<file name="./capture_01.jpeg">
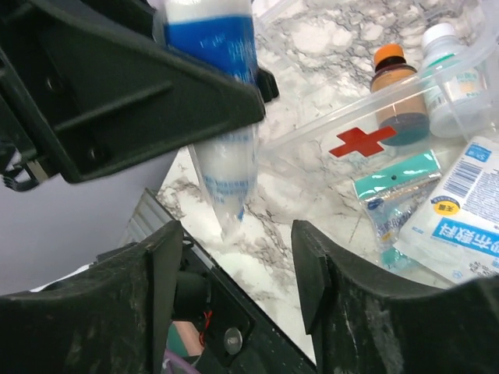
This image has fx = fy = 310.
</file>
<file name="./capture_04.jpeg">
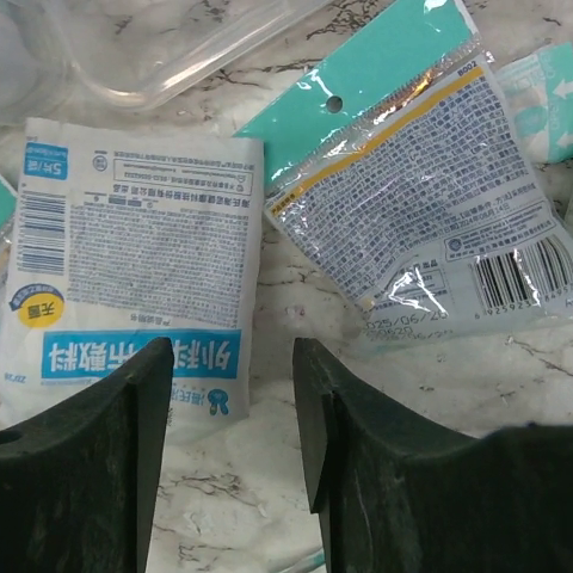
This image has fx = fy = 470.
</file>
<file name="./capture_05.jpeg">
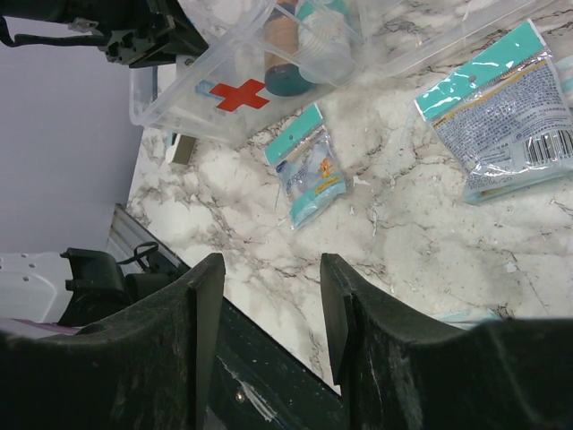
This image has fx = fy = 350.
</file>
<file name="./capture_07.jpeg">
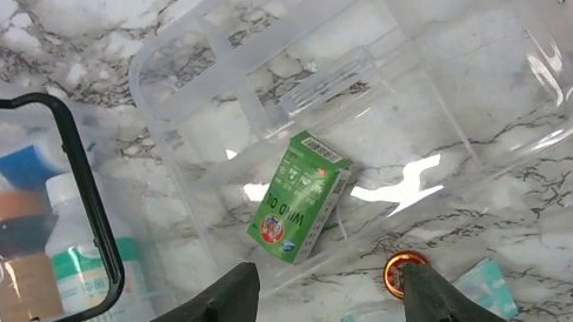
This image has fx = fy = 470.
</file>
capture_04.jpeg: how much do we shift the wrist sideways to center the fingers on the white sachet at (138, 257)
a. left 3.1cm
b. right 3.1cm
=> a.
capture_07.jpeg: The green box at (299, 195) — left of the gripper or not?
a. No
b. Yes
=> b.
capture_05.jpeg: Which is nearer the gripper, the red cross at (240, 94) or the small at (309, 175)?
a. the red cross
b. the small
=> b.
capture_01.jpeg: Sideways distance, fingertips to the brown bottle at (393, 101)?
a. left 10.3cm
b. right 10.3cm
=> b.
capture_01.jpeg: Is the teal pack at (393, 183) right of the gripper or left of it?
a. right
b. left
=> a.
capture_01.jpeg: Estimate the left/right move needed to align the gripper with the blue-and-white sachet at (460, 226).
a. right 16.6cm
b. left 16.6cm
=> a.
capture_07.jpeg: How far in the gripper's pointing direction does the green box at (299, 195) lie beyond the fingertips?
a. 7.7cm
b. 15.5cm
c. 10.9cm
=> a.
